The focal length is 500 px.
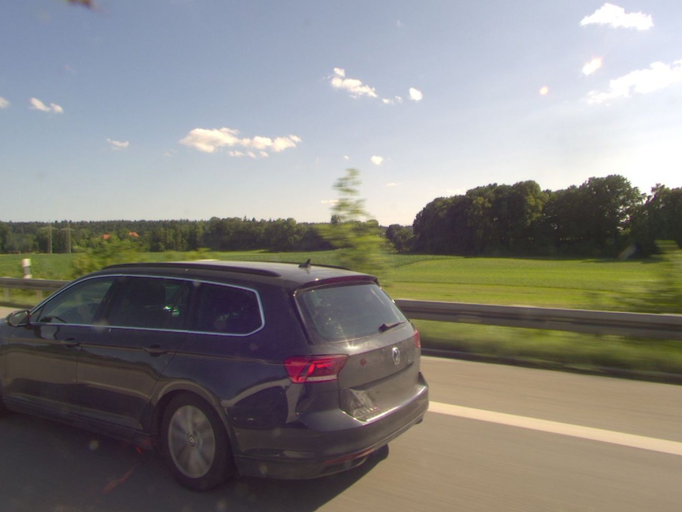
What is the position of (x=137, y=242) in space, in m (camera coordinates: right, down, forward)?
(-7.99, -0.50, 19.97)

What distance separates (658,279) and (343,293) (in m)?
8.71

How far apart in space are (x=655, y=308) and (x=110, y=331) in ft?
31.2

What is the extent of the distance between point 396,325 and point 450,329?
0.99 feet

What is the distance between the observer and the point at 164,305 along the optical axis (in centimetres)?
357

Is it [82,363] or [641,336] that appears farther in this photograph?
[641,336]

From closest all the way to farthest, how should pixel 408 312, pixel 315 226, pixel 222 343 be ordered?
1. pixel 408 312
2. pixel 222 343
3. pixel 315 226

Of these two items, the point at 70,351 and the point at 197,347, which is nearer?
the point at 197,347

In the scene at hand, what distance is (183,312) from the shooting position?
3523 mm

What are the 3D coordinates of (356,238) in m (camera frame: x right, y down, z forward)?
(0.44, -0.47, 14.09)

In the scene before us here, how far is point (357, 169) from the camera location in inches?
545

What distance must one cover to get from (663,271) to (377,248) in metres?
6.62

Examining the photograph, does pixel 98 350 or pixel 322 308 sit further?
pixel 98 350

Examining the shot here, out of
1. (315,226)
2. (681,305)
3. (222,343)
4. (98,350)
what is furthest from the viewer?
(315,226)

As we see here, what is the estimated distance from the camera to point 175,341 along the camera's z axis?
3397mm

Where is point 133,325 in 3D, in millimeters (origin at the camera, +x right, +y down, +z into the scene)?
(-1418, 455, 3474)

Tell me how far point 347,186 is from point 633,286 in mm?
7270

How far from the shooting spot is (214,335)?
3.43m

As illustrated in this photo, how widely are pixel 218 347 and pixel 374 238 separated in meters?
10.3

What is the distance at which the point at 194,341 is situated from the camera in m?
3.37

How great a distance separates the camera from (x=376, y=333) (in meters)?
2.79

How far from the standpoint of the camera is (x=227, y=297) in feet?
10.7

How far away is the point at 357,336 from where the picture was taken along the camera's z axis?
274 centimetres
